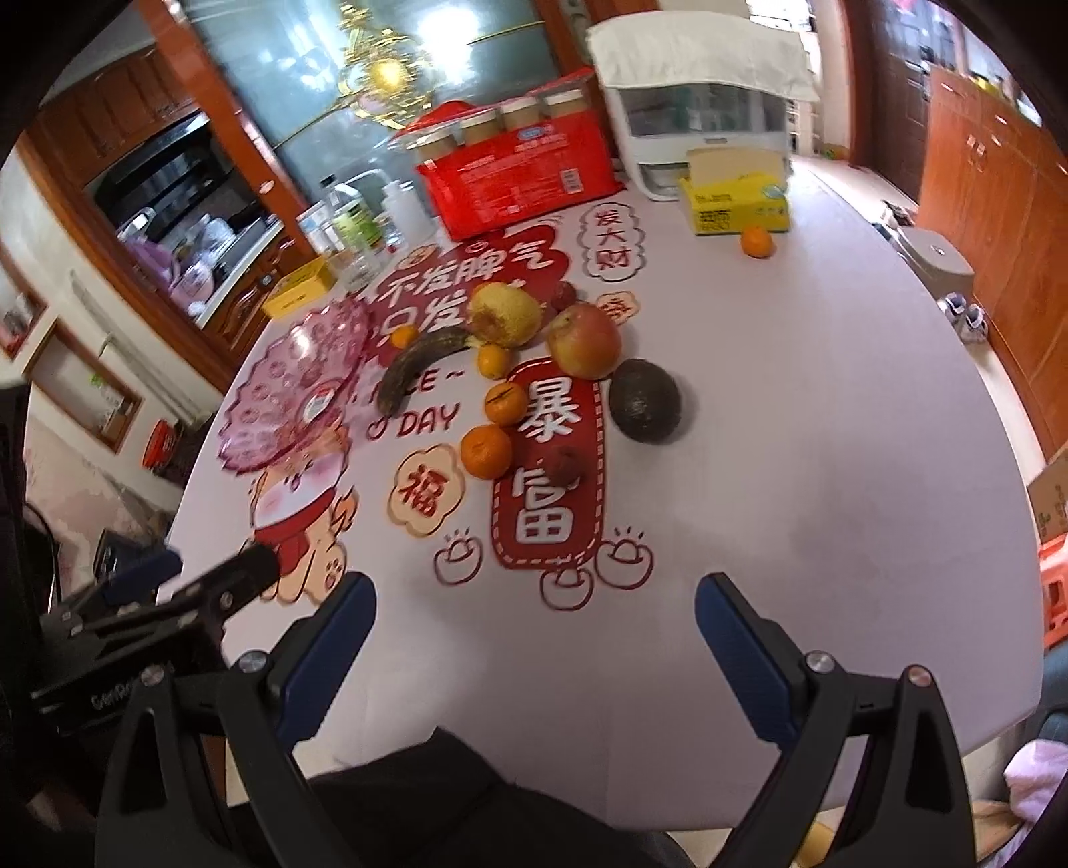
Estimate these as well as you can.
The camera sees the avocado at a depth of 28.5 cm.
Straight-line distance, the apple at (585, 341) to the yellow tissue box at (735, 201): 30.2 cm.
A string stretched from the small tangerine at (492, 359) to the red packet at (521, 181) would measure 34.6 cm.
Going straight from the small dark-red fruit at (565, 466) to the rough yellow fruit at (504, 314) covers 16.1 cm.
